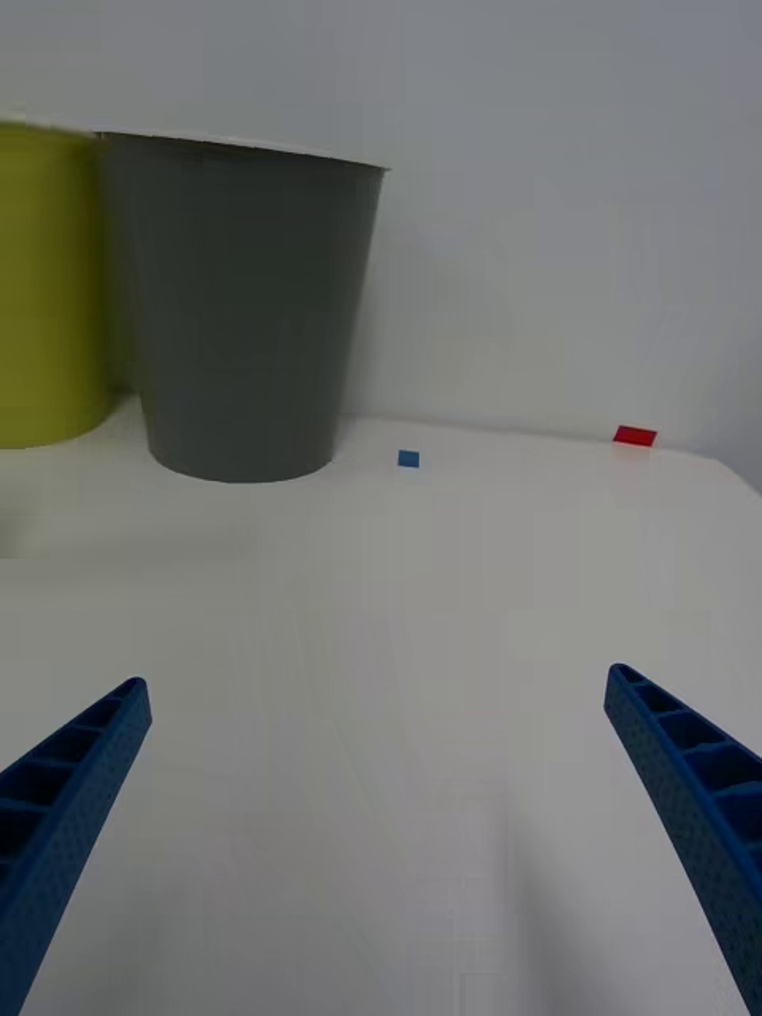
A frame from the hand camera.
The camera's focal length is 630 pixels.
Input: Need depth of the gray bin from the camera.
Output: roughly 414 millimetres
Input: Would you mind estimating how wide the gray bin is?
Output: roughly 161 millimetres
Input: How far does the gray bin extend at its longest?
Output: roughly 227 millimetres
